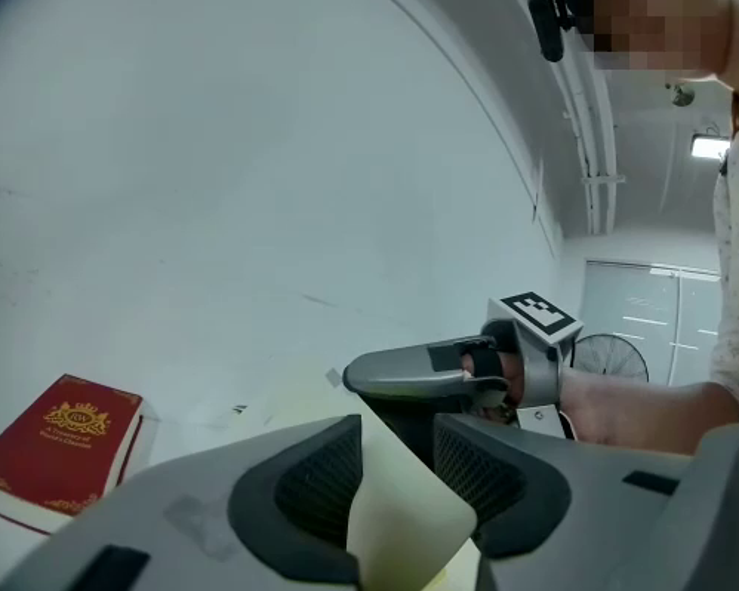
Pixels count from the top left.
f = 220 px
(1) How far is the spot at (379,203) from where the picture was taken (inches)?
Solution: 21.5 in
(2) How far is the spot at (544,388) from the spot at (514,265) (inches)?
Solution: 46.7 in
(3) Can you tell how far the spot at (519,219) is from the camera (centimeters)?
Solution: 104.2 cm
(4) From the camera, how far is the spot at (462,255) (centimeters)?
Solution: 76.7 cm
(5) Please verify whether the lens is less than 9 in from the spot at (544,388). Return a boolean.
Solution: True
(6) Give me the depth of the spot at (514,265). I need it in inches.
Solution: 41.4 in
